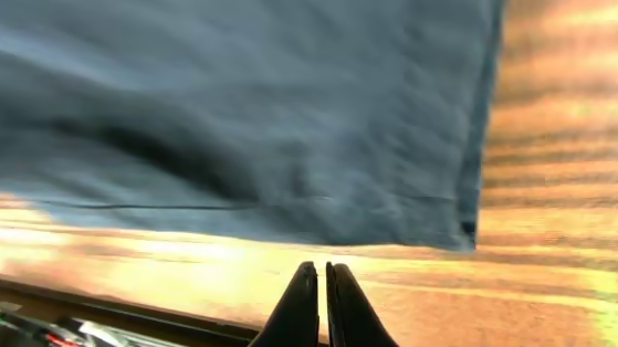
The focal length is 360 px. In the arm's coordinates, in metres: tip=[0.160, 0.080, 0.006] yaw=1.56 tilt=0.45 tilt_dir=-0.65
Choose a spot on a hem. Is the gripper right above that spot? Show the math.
Hem: at (355, 223)
Going straight down, the gripper lands at: (347, 215)
Gap right in the image ≈ 0.002 m
Gap up in the image ≈ -0.003 m
Image right, in the arm's axes = (cos(yaw), sin(yaw)) = (cos(1.56), sin(1.56)) = (0.011, 1.000)
Image up, in the arm's axes = (-sin(yaw), cos(yaw)) = (-1.000, 0.011)
Move = gap right × image right + gap up × image up = 0.002 × (0.011, 1.000) + (-0.003) × (-1.000, 0.011) = (0.003, 0.002) m
Target = tip + move = (0.160, 0.080) + (0.003, 0.002) = (0.163, 0.082) m
Distance to move = √(0.003² + 0.002²) = 0.004 m
Lined up (within 0.02 m)? 0.004 < 0.02, so yes
